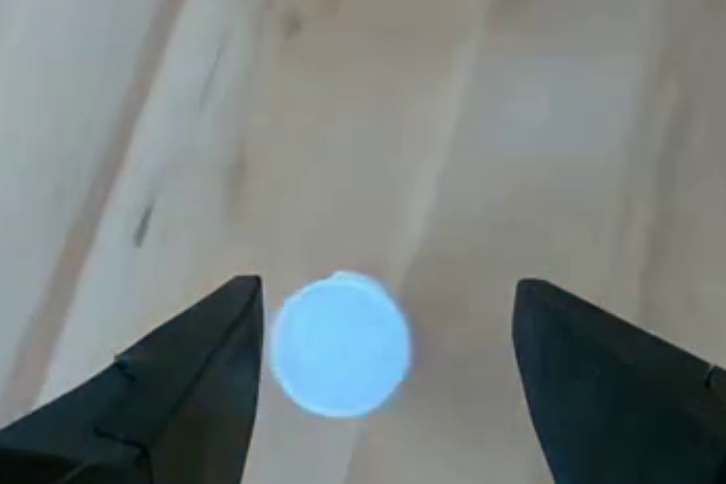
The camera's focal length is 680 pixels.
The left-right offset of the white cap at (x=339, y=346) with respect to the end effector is ten millimetres left.
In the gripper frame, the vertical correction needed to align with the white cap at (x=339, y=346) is fifteen millimetres down.
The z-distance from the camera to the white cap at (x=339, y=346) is one hundred twenty-seven millimetres.
